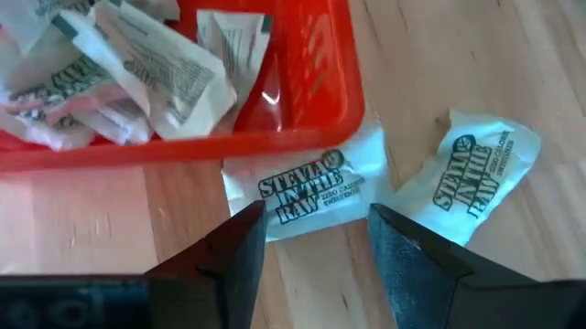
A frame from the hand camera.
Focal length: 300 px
how far away is the flat white sachet at column 307, row 184 from the camera in this shot
A rough figure will do.
=> 11 centimetres
How far does pixel column 352, row 273 lie from the point of view of this shot? A rough figure will do.
=> 11 centimetres
please estimate depth for pixel column 482, row 265
A rough figure will do.
=> 6 centimetres
how far away is pixel column 242, row 189 from the camera in this shot
A rough figure will do.
=> 11 centimetres
Camera-to-pixel column 59, row 75 range? A rough figure will do.
=> 11 centimetres
Distance of pixel column 33, row 188 from the lens? A rough figure will do.
=> 11 centimetres
Can you estimate how far the flat white sachet at column 307, row 184 is from pixel column 352, row 273? A rough figure will do.
=> 4 centimetres
Determine the distance from pixel column 242, row 189 to pixel column 565, row 64. A rough figure will do.
=> 14 centimetres
